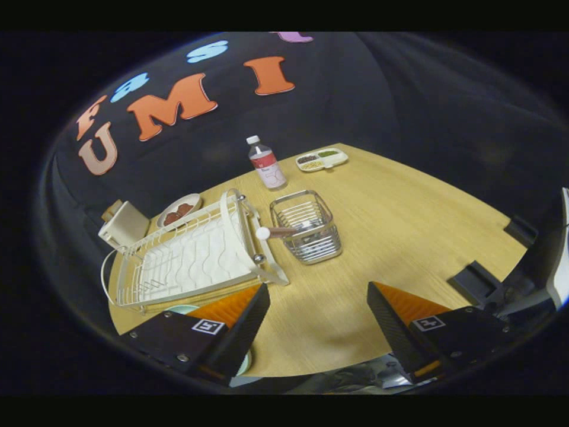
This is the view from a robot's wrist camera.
(1) How much distance separates the camera from the point at (329,231), in metres?
Solution: 0.25
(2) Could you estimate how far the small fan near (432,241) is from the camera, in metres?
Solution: can't see any small fan
(3) Need to know the nearer one: the point at (338,159) or the wooden table near (400,236).
Solution: wooden table near (400,236)
(4) Give the pixel coordinates of a dish rack.
Solution: (193,257)
